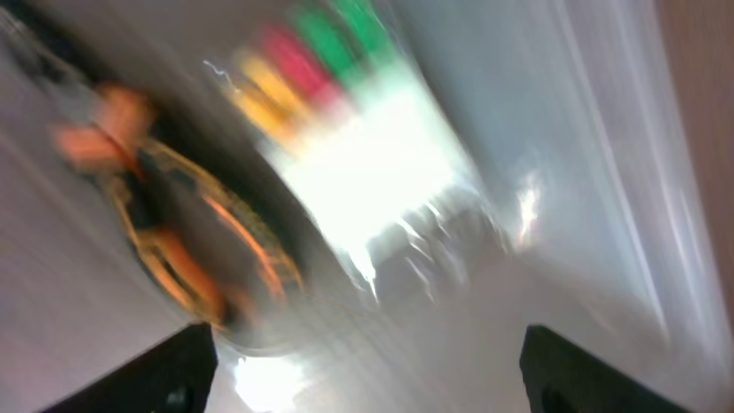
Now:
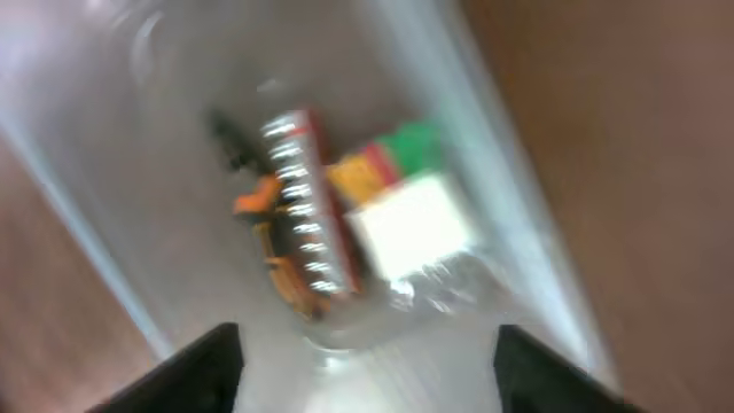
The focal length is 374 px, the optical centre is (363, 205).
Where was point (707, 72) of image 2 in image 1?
out of view
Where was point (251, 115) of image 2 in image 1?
out of view
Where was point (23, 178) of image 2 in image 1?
out of view
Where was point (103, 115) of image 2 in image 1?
out of view
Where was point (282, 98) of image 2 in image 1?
out of view
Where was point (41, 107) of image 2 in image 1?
out of view
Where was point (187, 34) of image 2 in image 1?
out of view
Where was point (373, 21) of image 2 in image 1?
out of view
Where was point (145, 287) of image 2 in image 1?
out of view
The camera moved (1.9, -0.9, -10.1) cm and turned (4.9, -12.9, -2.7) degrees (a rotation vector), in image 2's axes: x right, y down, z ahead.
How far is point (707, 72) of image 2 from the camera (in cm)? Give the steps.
Match in image 1: out of view, so can't triangulate
Depth ≈ 23.9 cm
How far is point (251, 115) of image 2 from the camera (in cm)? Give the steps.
Match in image 1: out of view, so can't triangulate
Depth ≈ 26.0 cm
